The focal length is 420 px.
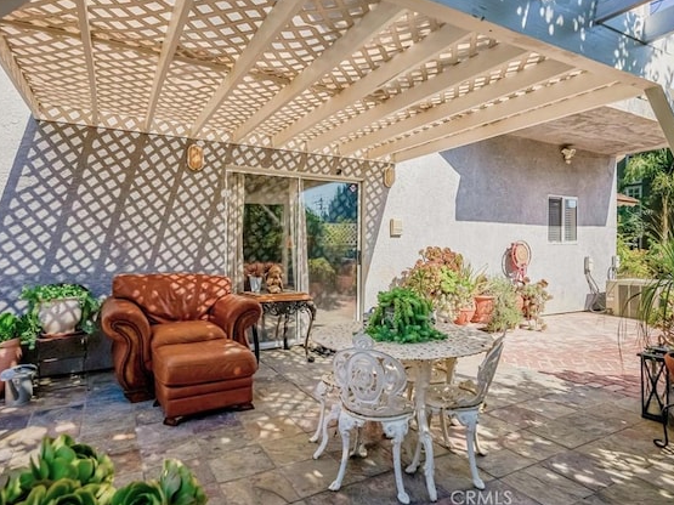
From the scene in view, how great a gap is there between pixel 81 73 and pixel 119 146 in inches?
54.7

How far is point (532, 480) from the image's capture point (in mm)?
2492

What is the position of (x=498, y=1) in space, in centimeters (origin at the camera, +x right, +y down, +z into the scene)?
(86, -134, 222)

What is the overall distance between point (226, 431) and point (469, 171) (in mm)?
5768

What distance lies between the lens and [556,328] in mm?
7042

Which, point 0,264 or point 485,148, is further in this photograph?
point 485,148

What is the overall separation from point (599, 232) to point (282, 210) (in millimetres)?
7057

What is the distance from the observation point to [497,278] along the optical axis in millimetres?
7334

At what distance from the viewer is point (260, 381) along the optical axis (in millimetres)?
4228

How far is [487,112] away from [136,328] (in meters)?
3.98

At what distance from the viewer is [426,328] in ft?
9.03

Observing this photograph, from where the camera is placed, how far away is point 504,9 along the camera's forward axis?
7.38 feet

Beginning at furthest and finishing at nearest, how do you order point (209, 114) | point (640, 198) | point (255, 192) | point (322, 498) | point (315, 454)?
point (640, 198), point (255, 192), point (209, 114), point (315, 454), point (322, 498)

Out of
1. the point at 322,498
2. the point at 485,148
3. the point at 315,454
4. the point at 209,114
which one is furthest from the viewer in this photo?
the point at 485,148

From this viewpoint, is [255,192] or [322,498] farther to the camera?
[255,192]

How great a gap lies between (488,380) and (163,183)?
417 centimetres

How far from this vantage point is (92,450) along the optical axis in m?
0.80

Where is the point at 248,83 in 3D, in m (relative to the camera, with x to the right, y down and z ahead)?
(-0.76, -1.46, 3.56)

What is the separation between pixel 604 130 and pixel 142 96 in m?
6.69

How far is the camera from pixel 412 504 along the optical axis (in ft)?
7.35

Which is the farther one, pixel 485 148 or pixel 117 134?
pixel 485 148

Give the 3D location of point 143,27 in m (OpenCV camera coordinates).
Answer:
(-1.25, -1.46, 2.67)

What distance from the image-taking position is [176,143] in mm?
4985
